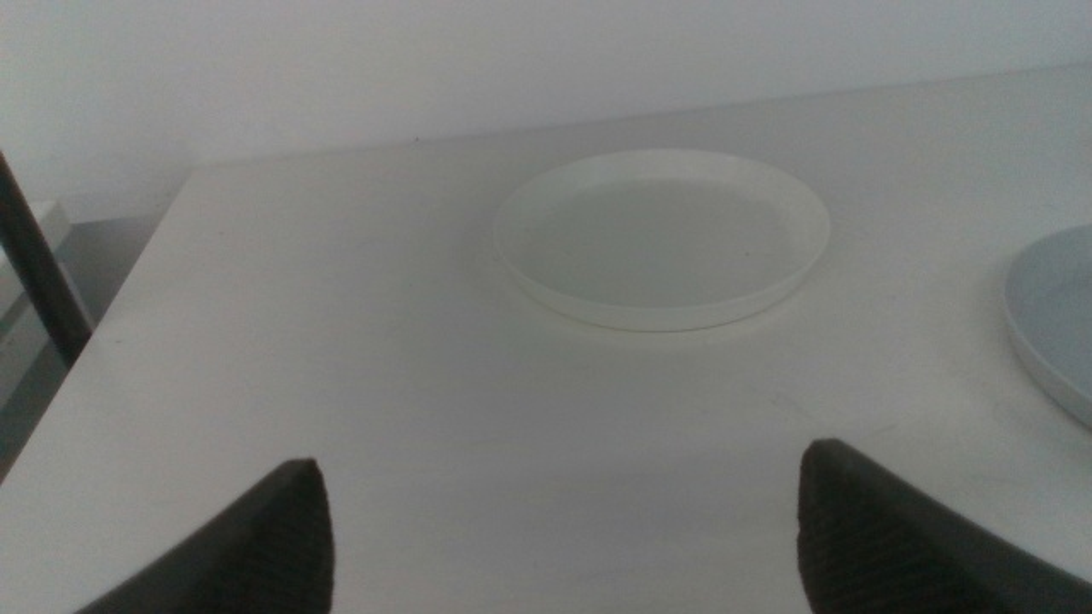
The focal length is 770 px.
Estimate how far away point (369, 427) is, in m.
0.343
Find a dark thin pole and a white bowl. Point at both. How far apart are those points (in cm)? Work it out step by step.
Dark thin pole: at (24, 244), depth: about 39.6 cm
White bowl: at (661, 239), depth: about 45.1 cm
Gap across the image: about 33.4 cm
Depth gap = 45.1 - 39.6 = 5.5 cm
Total distance = sqrt(gap across the image^2 + depth gap^2) = sqrt(33.4^2 + 5.5^2) = 33.8 cm
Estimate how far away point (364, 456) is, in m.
0.329
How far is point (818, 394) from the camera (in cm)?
33.5
